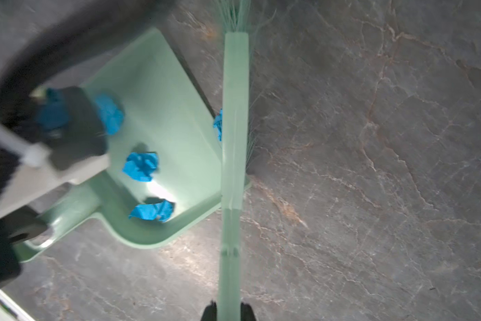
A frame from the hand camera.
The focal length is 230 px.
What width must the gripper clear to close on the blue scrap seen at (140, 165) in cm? 2.8 cm
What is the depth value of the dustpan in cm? 21.6 cm
